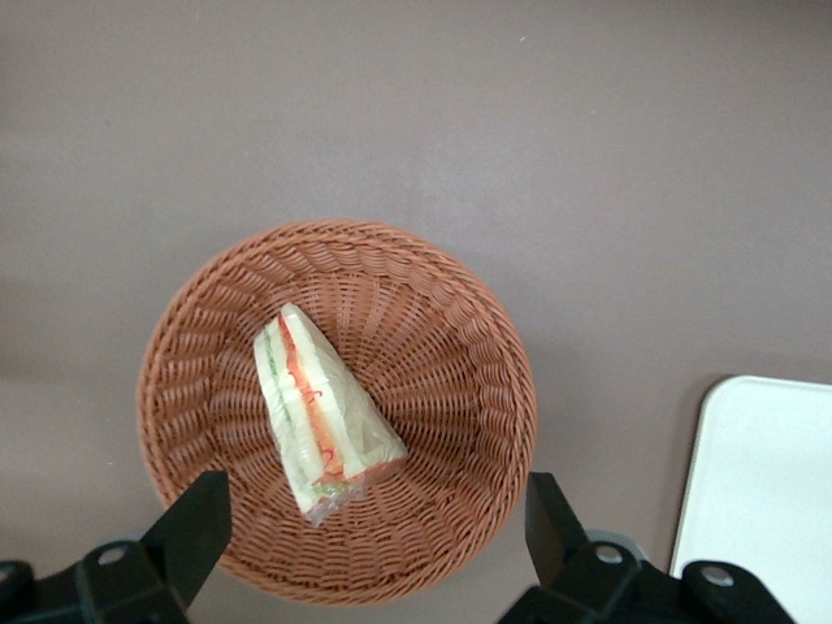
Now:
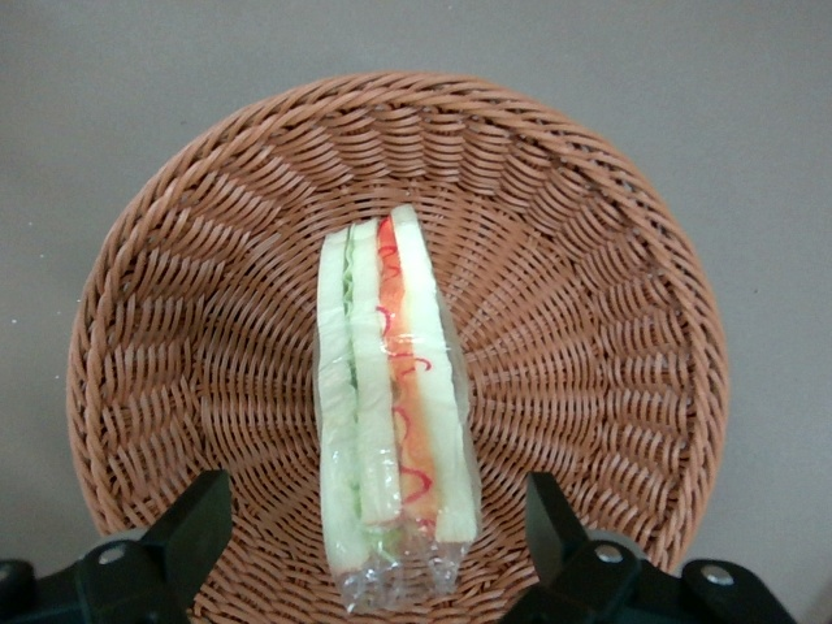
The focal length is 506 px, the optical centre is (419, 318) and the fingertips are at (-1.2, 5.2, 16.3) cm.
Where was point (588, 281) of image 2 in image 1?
[452, 323]
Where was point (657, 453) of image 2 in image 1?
[504, 426]
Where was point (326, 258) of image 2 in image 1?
[258, 351]
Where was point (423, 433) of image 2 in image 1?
[325, 430]
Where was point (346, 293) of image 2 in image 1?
[272, 370]
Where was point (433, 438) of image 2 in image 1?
[331, 429]
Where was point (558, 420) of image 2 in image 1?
[449, 412]
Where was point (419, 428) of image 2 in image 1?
[322, 428]
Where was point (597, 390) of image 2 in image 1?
[471, 391]
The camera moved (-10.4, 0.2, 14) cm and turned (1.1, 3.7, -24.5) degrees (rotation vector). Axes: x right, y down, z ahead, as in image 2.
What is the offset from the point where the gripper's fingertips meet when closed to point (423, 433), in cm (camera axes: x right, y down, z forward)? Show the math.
Same point in image 1: (325, 430)
Lens distortion: small
Without the rotation = (325, 430) rotated by (-1.1, -3.7, 24.5) degrees = (250, 385)
Shift in x = 250 - 423 = -173 px
Pixels from centre = 250 - 419 = -169 px
Depth = (focal length · move right - pixels from centre · move ahead) / shift = (506 · (-10.4) - (-169) · 14) / (-173) = (-5262.4 - (-2366)) / (-173) = -2896.4 / (-173) = 16.7 cm
Right of the camera = (x - centre x) · depth / focal length = (423 - 419) · 16.7 / 506 = 0.1 cm
Down from the camera = (y - centre y) · depth / focal length = (433 - 318) · 16.7 / 506 = 3.8 cm
From the fingertips = (right, down, depth) - fingertips = (0.1, 3.8, 16.7) - (-1.2, 5.2, 16.3) = (1.3, -1.4, 0.4) cm
If I closed now, would that point be between the fingertips? maybe
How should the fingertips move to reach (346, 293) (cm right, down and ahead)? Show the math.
Same point in image 1: (272, 370)
Lens distortion: small
Without the rotation = (272, 370) rotated by (-1.1, -3.7, 24.5) degrees = (226, 307)
Shift in x = 226 - 346 = -120 px
Pixels from centre = 226 - 419 = -193 px
Depth = (focal length · move right - pixels from centre · move ahead) / shift = (506 · (-10.4) - (-193) · 14) / (-120) = (-5262.4 - (-2702)) / (-120) = -2560.4 / (-120) = 21.3 cm
Right of the camera = (x - centre x) · depth / focal length = (346 - 419) · 21.3 / 506 = -3.1 cm
Down from the camera = (y - centre y) · depth / focal length = (293 - 318) · 21.3 / 506 = -1.1 cm
From the fingertips = (right, down, depth) - fingertips = (-3.1, -1.1, 21.3) - (-1.2, 5.2, 16.3) = (-1.9, -6.3, 5.0) cm
If I closed now, would that point be between the fingertips? no
